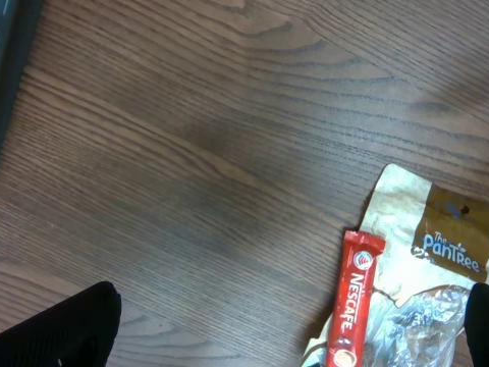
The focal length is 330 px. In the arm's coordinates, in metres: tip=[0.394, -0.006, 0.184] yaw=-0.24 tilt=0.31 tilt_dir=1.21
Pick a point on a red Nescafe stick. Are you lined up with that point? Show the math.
Red Nescafe stick: at (364, 246)
Going straight down, the gripper lands at: (280, 191)
Error right in the picture ≈ 0.070 m
Error up in the picture ≈ -0.043 m
Picture right, in the arm's axes = (cos(yaw), sin(yaw)) = (cos(-0.24), sin(-0.24)) = (0.971, -0.238)
Picture up, in the arm's axes = (-sin(yaw), cos(yaw)) = (0.238, 0.971)
Move = error right × picture right + error up × picture up = 0.070 × (0.971, -0.238) + (-0.043) × (0.238, 0.971) = (0.058, -0.058) m
New position = tip + move = (0.394, -0.006) + (0.058, -0.058) = (0.452, -0.064) m
Length of the move = √(0.058² + (-0.058)²) = 0.082 m
Lined up (within 0.02 m)? 0.082 ≥ 0.02, so no
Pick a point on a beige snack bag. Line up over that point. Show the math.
Beige snack bag: at (458, 245)
Going straight down, the gripper lands at: (280, 191)
Error right in the picture ≈ 0.150 m
Error up in the picture ≈ -0.042 m
Picture right, in the arm's axes = (cos(yaw), sin(yaw)) = (cos(-0.24), sin(-0.24)) = (0.971, -0.238)
Picture up, in the arm's axes = (-sin(yaw), cos(yaw)) = (0.238, 0.971)
Move = error right × picture right + error up × picture up = 0.150 × (0.971, -0.238) + (-0.042) × (0.238, 0.971) = (0.136, -0.076) m
New position = tip + move = (0.394, -0.006) + (0.136, -0.076) = (0.530, -0.082) m
Length of the move = √(0.136² + (-0.076)²) = 0.156 m
Lined up before the move (within 0.02 m)? 0.156 ≥ 0.02, so no
